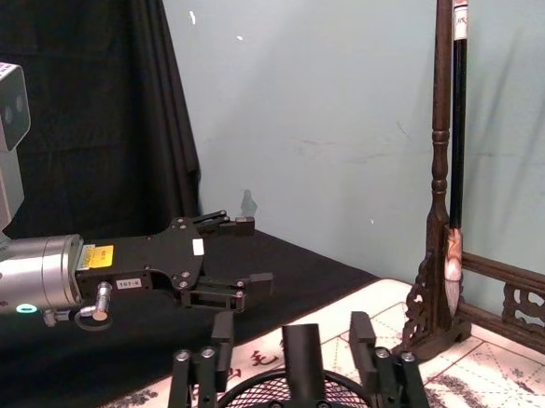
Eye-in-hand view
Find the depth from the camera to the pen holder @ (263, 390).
The depth is 20.5 cm.
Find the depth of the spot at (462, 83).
The depth is 25.3 cm.
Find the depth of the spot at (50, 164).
The depth is 78.1 cm.
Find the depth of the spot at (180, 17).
The depth is 83.3 cm.
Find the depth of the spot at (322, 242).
The depth is 60.3 cm.
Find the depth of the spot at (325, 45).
The depth is 50.9 cm.
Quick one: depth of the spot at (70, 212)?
The spot at (70, 212) sits about 81.4 cm away.
